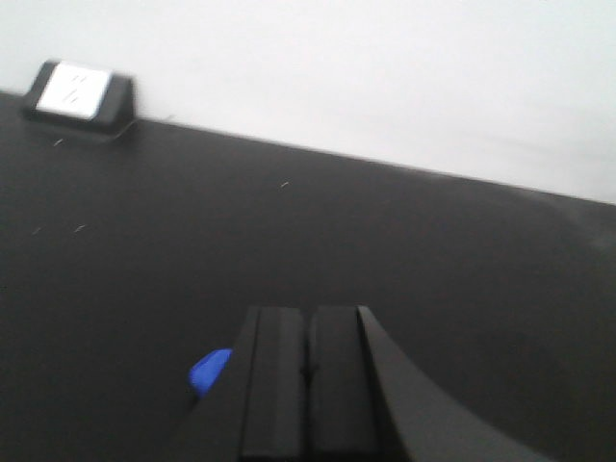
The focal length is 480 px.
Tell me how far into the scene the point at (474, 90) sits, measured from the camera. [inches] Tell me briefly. I'd estimate 29.1 in.
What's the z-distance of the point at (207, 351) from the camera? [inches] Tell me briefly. Around 17.8 in.
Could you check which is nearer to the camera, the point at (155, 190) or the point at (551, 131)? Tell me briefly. The point at (155, 190) is nearer the lens.
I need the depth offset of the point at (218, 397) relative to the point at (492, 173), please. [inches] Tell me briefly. That's about -29.3 in.
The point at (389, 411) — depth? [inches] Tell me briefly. It's about 3.0 in away.
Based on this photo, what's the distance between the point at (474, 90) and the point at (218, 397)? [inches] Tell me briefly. It's about 29.3 in.
